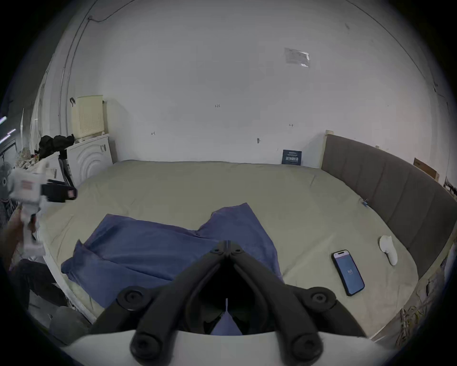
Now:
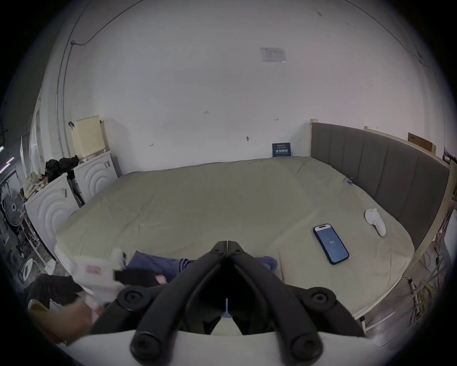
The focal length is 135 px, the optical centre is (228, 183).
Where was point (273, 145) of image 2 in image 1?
[284, 151]
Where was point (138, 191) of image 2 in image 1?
[131, 183]
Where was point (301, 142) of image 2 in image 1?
[313, 153]
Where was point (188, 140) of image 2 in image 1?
[194, 134]
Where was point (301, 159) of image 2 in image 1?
[312, 171]
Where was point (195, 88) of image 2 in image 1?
[209, 79]
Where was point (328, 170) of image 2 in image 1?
[342, 188]
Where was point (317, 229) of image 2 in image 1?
[336, 255]
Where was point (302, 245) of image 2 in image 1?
[320, 274]
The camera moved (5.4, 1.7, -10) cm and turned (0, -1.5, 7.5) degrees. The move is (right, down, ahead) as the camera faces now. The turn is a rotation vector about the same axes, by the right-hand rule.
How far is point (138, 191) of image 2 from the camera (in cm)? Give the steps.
Same point in image 1: (131, 183)
Lens distortion: too large to triangulate
Depth ≈ 82.0 cm
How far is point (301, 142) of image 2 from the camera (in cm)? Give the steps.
Same point in image 1: (313, 153)
Lens distortion: too large to triangulate
Depth ≈ 114.2 cm
